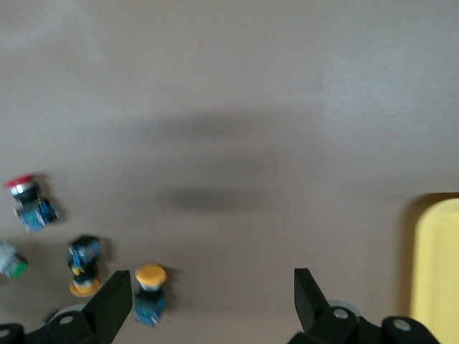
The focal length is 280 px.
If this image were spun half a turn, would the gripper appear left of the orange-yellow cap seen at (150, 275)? Yes.
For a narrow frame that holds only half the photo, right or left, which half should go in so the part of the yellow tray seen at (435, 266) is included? Right.
